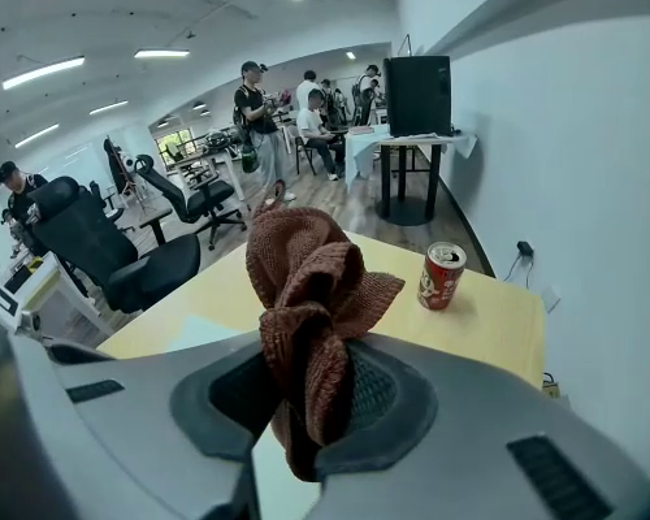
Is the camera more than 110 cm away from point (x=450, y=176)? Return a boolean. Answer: true
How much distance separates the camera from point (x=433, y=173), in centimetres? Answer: Close to 140.5 cm.
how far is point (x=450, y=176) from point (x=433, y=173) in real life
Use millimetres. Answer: My estimate is 522 mm.
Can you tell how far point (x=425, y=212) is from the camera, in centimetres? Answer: Looks like 166.9 cm.
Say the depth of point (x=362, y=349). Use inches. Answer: 3.4 in from the camera.
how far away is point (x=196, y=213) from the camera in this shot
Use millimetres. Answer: Around 1594 mm.
